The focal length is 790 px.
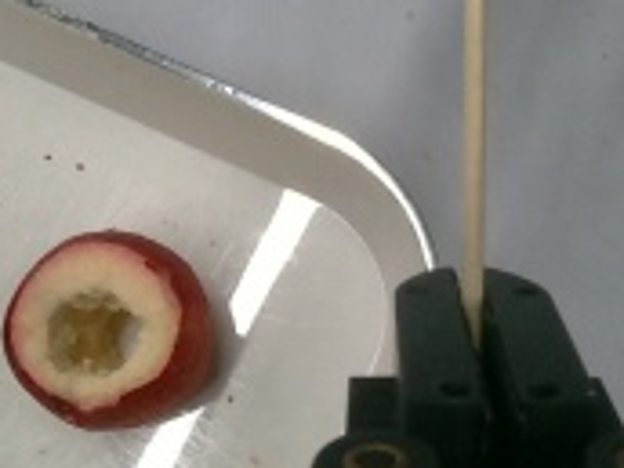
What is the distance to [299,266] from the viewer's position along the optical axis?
0.139 meters

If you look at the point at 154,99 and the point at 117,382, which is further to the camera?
the point at 154,99

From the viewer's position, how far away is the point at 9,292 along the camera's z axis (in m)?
0.142

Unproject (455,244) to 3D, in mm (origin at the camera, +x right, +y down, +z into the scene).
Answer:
(26, 2, 140)

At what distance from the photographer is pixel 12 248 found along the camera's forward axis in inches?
5.67

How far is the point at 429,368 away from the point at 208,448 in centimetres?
6.8

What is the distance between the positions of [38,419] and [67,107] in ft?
0.182

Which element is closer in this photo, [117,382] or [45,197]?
[117,382]

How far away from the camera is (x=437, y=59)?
14.7 centimetres

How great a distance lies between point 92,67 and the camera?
0.464ft

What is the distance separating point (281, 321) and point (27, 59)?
0.066m

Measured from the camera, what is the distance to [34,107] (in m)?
0.149

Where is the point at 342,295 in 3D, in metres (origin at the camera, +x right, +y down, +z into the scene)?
(0.006, 0.011, 0.137)

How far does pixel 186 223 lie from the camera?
0.142m

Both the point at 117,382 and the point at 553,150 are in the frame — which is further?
the point at 553,150

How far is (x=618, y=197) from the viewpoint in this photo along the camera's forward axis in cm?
13.9

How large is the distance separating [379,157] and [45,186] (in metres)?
0.060

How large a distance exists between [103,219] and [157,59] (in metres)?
0.031

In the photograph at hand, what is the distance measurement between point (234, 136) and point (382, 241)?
0.103 feet

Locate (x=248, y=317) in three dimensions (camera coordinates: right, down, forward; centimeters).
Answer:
(-1.1, 1.5, 13.8)

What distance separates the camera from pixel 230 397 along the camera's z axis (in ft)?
0.444
